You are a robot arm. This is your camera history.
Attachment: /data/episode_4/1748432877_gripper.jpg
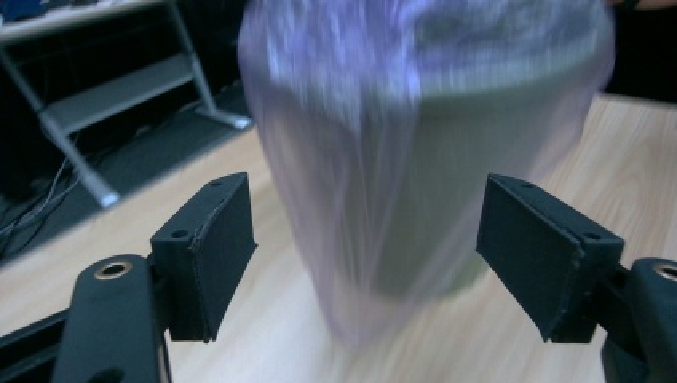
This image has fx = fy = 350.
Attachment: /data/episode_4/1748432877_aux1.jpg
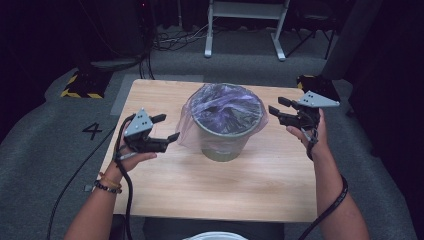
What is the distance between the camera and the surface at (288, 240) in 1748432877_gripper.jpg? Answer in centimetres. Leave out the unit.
36
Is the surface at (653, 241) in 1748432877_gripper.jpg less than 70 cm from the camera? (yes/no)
Yes
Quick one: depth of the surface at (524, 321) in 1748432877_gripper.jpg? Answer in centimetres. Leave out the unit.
26
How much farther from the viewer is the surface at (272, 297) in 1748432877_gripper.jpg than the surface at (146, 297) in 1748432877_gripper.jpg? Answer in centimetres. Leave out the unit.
25
